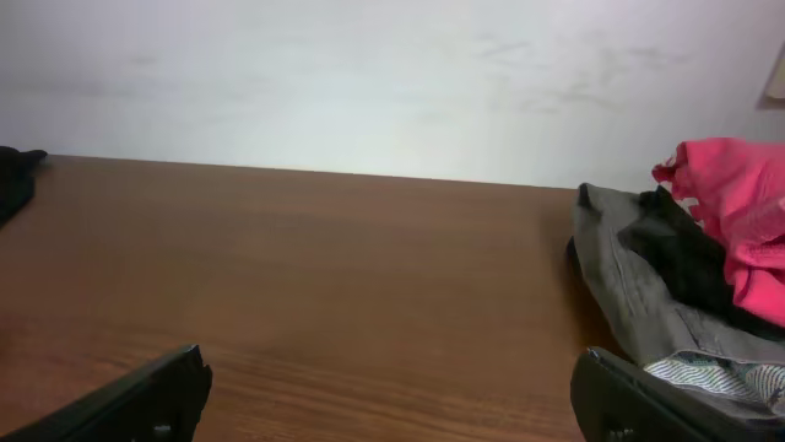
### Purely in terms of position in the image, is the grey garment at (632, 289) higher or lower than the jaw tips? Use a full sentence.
In the image, the grey garment at (632, 289) appears higher than the jaw tips.

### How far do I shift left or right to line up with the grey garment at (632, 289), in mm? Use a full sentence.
The sideways correction needed to align the end effector with the grey garment at (632, 289) is 186 mm right.

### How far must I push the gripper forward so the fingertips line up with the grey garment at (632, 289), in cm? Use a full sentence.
Projected onto the approach axis, the distance from the fingertips to the grey garment at (632, 289) comes to 18.4 cm.

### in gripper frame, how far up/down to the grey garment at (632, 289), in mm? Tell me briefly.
Go 104 mm down.

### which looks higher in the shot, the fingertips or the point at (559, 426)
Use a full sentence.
The fingertips are higher in the shot.

